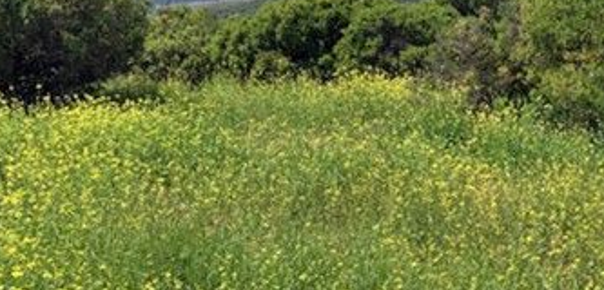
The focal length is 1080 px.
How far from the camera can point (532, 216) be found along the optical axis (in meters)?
7.21

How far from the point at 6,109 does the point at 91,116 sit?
3.62 feet

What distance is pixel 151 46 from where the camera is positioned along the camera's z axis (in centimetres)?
1943

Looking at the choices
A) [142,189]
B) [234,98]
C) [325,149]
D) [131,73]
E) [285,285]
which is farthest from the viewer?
[131,73]

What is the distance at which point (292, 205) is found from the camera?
769 cm

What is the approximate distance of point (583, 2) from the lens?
12.1 meters

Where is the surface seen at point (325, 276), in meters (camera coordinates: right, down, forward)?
(0.13, 0.72, 5.91)

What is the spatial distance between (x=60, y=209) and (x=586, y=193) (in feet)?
12.5

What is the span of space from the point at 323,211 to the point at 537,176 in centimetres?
211

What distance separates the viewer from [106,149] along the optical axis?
9.18 metres

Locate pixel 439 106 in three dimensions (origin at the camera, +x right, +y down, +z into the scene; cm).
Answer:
(159, -45, 1232)

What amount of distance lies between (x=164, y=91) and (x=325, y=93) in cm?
226

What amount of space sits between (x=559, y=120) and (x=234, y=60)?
36.4 feet

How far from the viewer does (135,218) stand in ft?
22.3

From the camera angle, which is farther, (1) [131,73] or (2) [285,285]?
(1) [131,73]

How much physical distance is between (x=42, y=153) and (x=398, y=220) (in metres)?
3.24

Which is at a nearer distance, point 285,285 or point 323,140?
point 285,285

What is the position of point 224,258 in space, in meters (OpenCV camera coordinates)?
(-0.43, 0.62, 5.97)

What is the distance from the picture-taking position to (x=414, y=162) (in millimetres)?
8936

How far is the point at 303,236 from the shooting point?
6654mm

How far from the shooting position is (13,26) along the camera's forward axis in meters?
13.8

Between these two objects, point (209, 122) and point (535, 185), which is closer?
point (535, 185)

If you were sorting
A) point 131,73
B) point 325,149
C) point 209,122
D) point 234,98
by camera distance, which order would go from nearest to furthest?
point 325,149 → point 209,122 → point 234,98 → point 131,73
